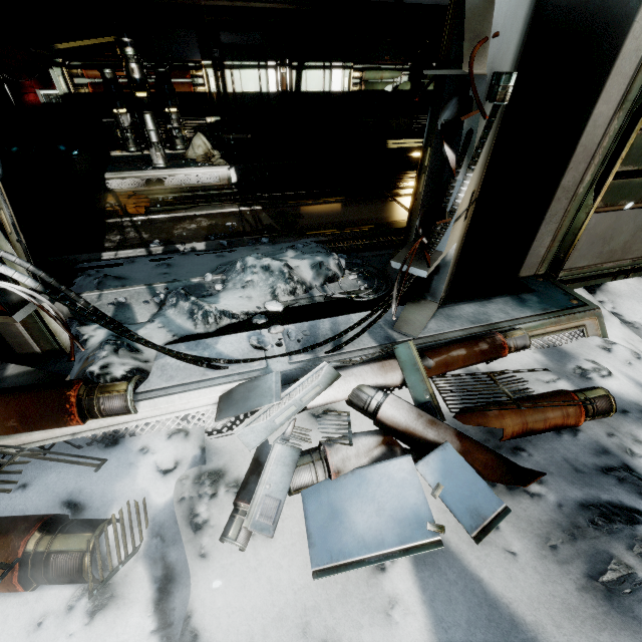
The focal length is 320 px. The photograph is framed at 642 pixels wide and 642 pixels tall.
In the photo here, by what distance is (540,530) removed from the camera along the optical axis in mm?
2051

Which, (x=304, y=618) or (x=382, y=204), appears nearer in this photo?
(x=304, y=618)

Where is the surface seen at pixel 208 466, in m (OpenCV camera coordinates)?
(-0.85, 1.10, 2.41)

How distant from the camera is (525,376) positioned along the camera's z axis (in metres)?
3.07

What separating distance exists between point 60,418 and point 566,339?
15.3 feet

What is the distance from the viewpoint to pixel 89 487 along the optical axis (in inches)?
87.3

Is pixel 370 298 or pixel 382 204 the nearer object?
pixel 370 298

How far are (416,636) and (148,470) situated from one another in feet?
6.48

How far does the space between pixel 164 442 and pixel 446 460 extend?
2.10 metres

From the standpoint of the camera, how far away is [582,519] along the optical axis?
2.01 meters

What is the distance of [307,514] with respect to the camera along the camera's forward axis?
2.08m

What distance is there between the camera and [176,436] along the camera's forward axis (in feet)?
8.30

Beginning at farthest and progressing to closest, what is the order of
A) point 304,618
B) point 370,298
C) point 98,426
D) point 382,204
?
point 382,204 > point 370,298 > point 98,426 > point 304,618

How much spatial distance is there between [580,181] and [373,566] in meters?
4.07

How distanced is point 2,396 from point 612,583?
13.2 ft

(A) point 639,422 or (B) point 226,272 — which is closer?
(A) point 639,422

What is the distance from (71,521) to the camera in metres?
1.89

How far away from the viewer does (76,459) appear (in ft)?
7.76

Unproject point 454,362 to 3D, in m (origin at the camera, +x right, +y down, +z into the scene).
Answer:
(1.22, 0.38, 2.93)

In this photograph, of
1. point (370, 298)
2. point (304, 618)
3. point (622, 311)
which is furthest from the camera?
point (622, 311)

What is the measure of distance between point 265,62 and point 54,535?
10.5m

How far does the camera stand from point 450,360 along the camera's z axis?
2.92m

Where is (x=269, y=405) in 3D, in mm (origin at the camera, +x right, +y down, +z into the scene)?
(-390, 640, 2424)
